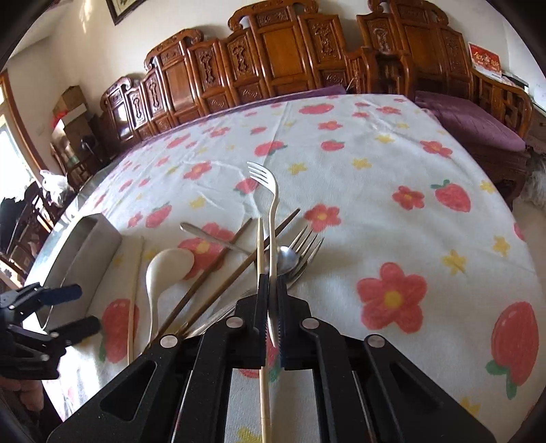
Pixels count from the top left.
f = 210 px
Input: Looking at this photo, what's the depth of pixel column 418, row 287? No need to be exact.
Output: Pixel column 418, row 287 sits about 124 millimeters away.
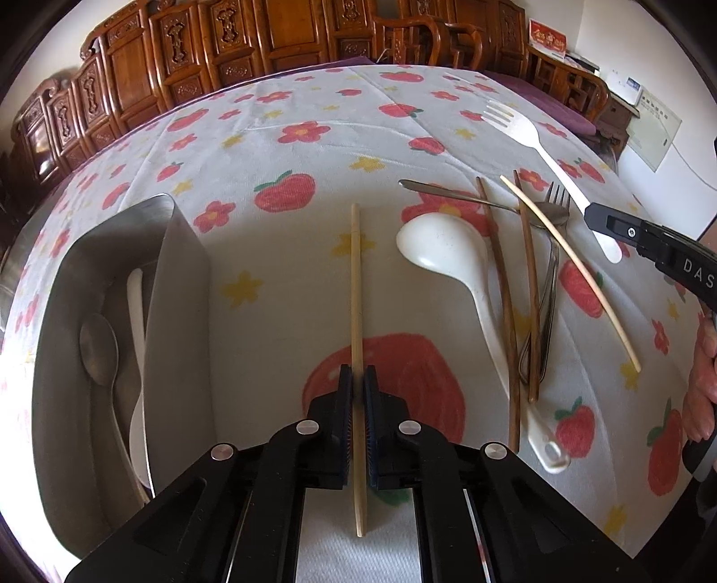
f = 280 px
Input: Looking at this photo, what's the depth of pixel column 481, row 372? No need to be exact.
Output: Pixel column 481, row 372 sits about 130 millimeters away.
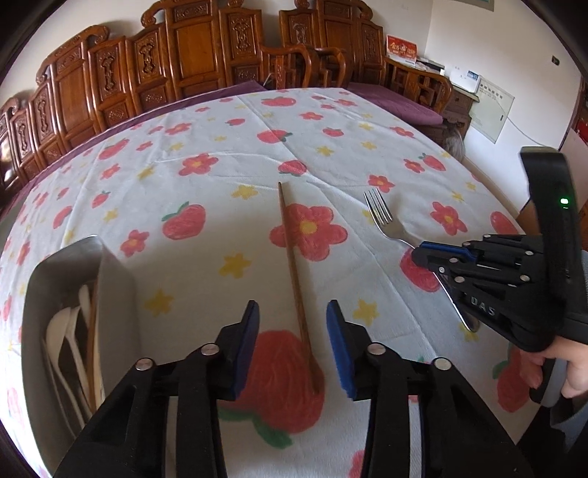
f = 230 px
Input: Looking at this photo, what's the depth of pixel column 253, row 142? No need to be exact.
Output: Pixel column 253, row 142 sits about 305 millimeters away.
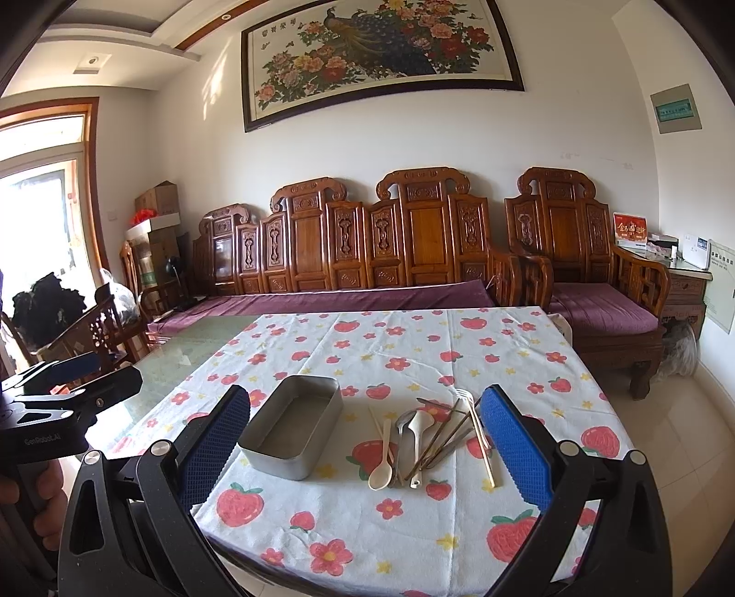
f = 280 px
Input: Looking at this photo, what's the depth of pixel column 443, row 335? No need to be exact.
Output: Pixel column 443, row 335 sits about 742 millimeters away.
